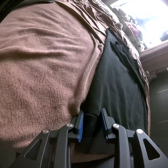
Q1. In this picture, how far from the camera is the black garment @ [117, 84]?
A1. 19.5 centimeters.

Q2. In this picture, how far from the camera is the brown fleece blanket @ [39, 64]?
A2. 8.4 centimeters.

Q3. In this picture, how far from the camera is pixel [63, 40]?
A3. 12.6 centimeters.

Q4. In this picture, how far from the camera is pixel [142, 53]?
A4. 134.4 centimeters.

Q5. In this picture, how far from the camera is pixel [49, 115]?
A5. 7.3 centimeters.

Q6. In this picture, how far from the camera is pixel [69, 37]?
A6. 14.0 centimeters.

